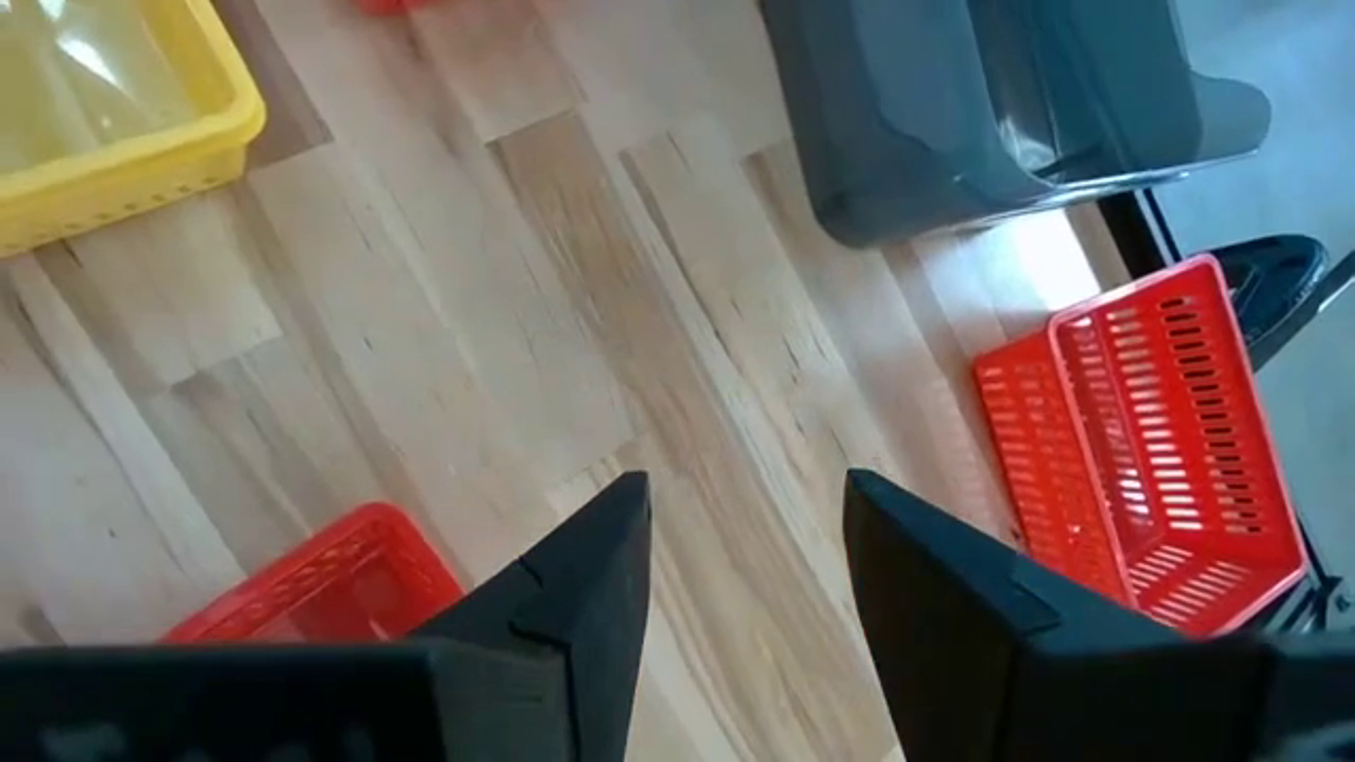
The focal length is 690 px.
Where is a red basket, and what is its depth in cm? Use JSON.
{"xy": [1127, 422], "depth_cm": 35.1}
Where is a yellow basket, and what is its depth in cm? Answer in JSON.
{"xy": [64, 197], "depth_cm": 15.7}
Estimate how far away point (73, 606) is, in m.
0.190
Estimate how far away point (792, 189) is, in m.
0.294
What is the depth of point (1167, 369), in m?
0.332
